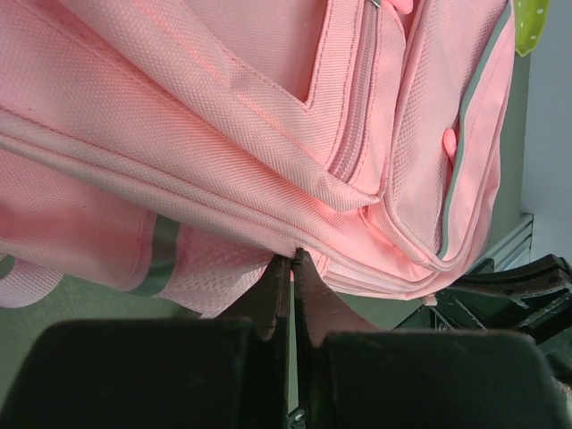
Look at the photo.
Give me the range from the camera to point <519, 171>. A rough figure will do. Say it as you would aloud. Answer: sixty-five centimetres
I'm checking: point <231, 181> further than 30 centimetres from the camera? (yes/no) Answer: no
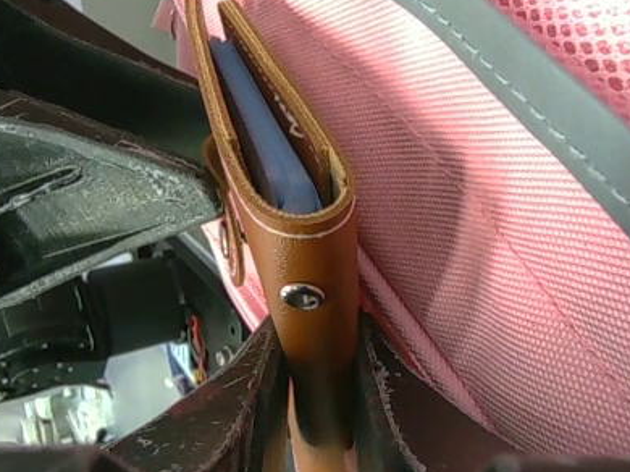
Give me the range from the camera to point <54, 322>. A rough figure will do. Say it as you would aloud. Answer: thirty-eight centimetres
I'm checking: point <191, 398> further than 4 centimetres from the camera? (yes/no) Answer: yes
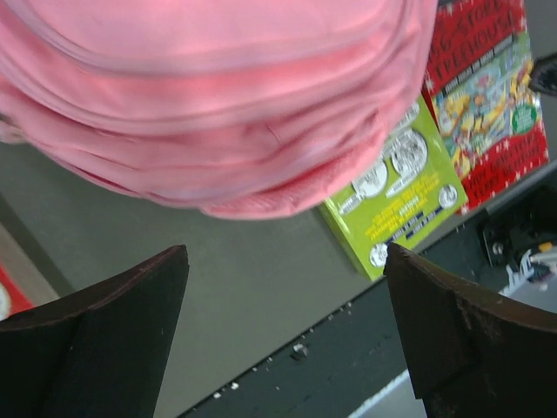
Give me the range from the camera to point <528, 23>. A rough figure will do. Say it as you would aloud. Answer: thirty-eight centimetres
I'm checking: point <150, 206> further than 10 centimetres from the camera? (yes/no) Answer: yes
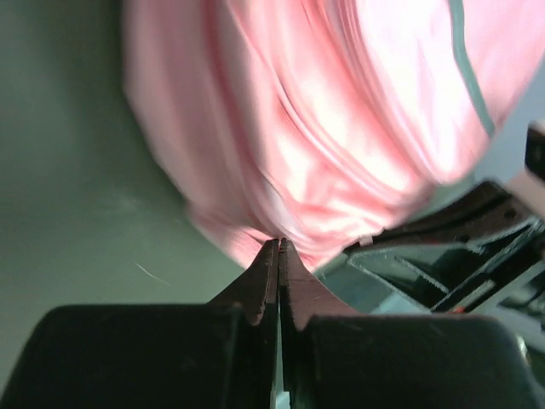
Give me the range from the camera to point <110, 204>. A rough figure will do. Say it as you would aloud. Answer: sixteen centimetres
I'm checking: point <85, 163> further than 10 centimetres from the camera? (yes/no) Answer: yes
